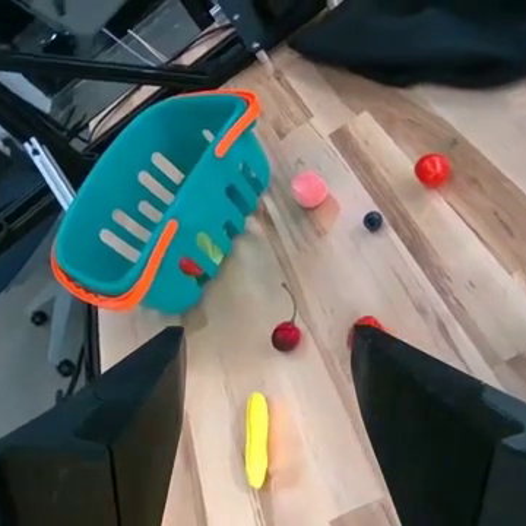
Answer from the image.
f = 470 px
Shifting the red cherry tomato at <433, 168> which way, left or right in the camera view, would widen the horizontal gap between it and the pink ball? Right.
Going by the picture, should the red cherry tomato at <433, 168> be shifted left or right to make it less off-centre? Left.
